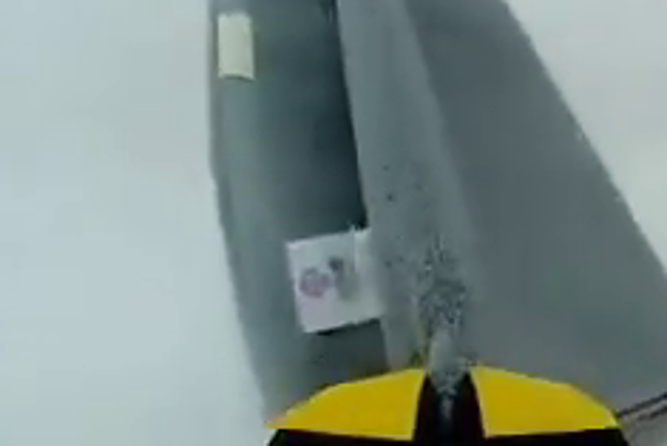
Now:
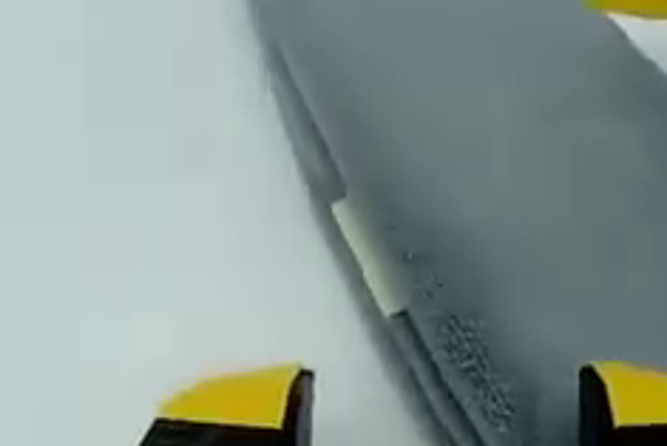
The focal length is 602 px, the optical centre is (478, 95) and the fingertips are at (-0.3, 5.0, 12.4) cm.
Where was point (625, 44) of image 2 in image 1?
[509, 19]
